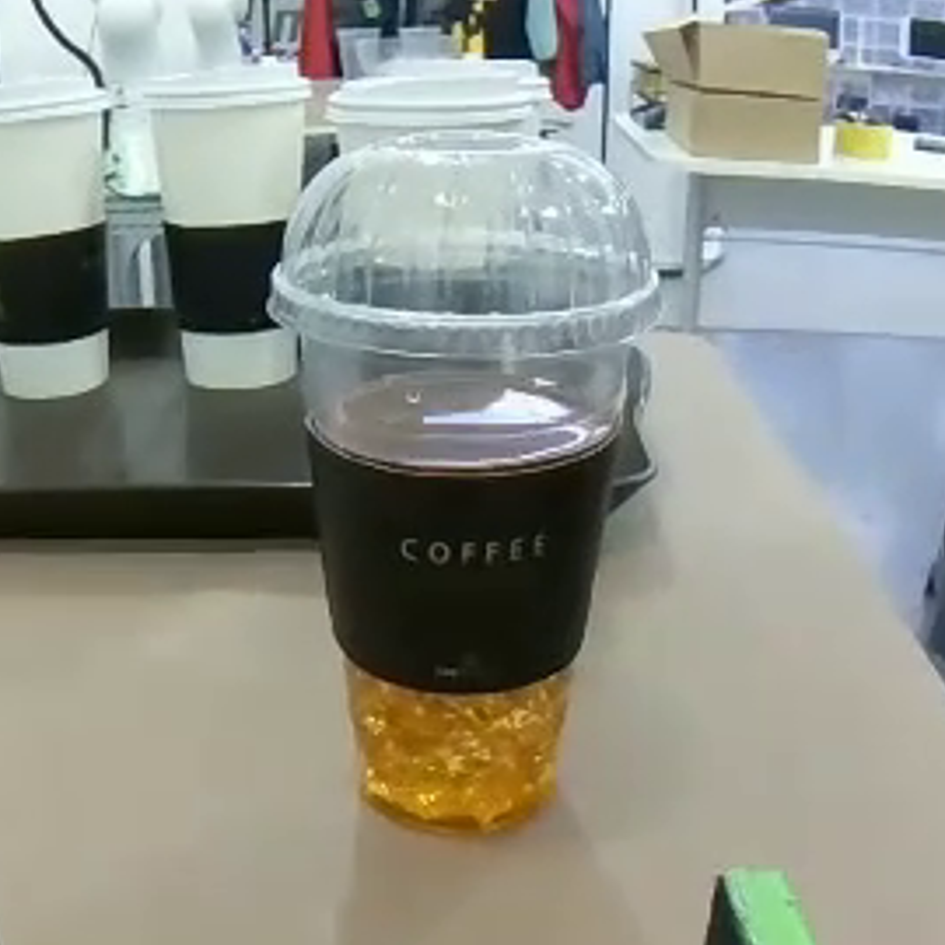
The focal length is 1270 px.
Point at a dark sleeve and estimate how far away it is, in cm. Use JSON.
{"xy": [463, 554], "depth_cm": 28.9}
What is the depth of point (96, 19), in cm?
219.1
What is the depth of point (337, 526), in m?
0.306
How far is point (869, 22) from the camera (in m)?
5.388
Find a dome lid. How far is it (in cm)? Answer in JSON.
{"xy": [463, 239], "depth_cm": 26.2}
